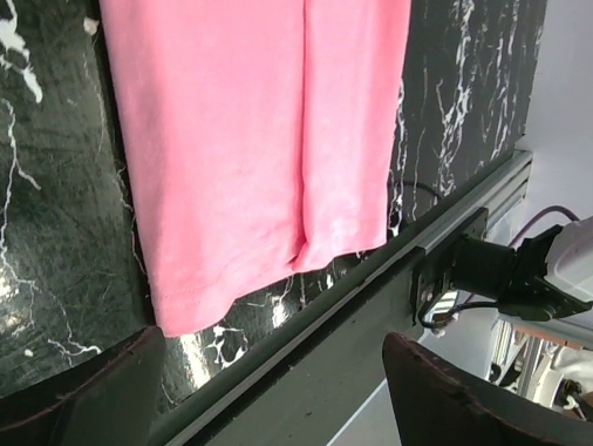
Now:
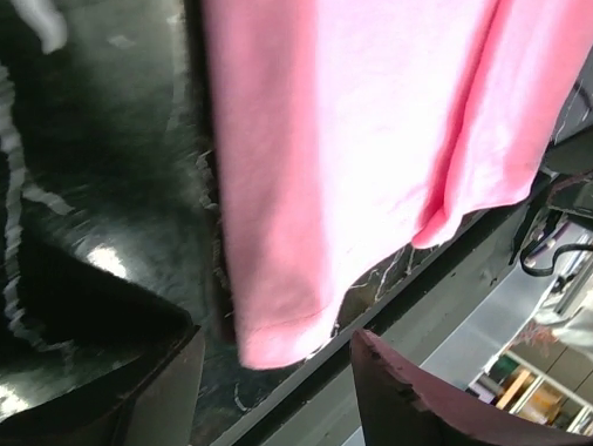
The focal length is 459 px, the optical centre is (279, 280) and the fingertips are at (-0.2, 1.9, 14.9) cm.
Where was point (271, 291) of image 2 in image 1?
[171, 265]
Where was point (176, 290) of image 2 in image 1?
[106, 261]
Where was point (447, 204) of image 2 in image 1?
[308, 236]
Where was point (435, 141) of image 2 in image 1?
[287, 191]
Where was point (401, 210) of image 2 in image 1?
[273, 238]
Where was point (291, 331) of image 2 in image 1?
[190, 301]
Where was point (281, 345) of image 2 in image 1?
[186, 314]
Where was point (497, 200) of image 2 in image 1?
[360, 245]
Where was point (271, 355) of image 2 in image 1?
[179, 322]
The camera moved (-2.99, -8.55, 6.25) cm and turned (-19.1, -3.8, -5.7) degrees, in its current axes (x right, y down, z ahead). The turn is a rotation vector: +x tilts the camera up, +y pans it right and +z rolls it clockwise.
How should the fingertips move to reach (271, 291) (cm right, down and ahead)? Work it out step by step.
Match in image 1: (171, 265)
Lens distortion: small
Without the rotation = (171, 265) rotated by (19.1, 3.8, 5.7) degrees = (206, 95)
Parallax in y = 95 − 291 = -196 px
Pixels from centre = 95 − 280 = -185 px
Depth = (focal length × move down − pixels from centre × move ahead) / parallax = (459 × (-8.55) − (-185) × 6.25) / (-196) = (-3924.45 − (-1156.25)) / (-196) = -2768.2 / (-196) = 14.1 cm
Right of the camera = (x − centre x) × depth / focal length = (271 − 279) × 14.1 / 459 = -0.2 cm
Down from the camera = (y − centre y) × depth / focal length = (291 − 280) × 14.1 / 459 = 0.3 cm
Offset = (right, down, depth) − fingertips = (-0.2, 0.3, 14.1) − (-0.2, 1.9, 14.9) = (0.0, -1.6, -0.8) cm
Between the fingers? maybe
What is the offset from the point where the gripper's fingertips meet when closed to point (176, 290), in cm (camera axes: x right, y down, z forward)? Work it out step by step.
Match in image 1: (106, 261)
Lens distortion: small
Without the rotation = (106, 261) rotated by (19.1, 3.8, 5.7) degrees = (139, 85)
Parallax in y = 85 − 290 = -205 px
Pixels from centre = 85 − 280 = -195 px
Depth = (focal length × move down − pixels from centre × move ahead) / parallax = (459 × (-8.55) − (-195) × 6.25) / (-205) = (-3924.45 − (-1218.75)) / (-205) = -2705.7 / (-205) = 13.2 cm
Right of the camera = (x − centre x) × depth / focal length = (176 − 279) × 13.2 / 459 = -3.0 cm
Down from the camera = (y − centre y) × depth / focal length = (290 − 280) × 13.2 / 459 = 0.3 cm
Offset = (right, down, depth) − fingertips = (-3.0, 0.3, 13.2) − (-0.2, 1.9, 14.9) = (-2.8, -1.6, -1.7) cm
Between the fingers? no
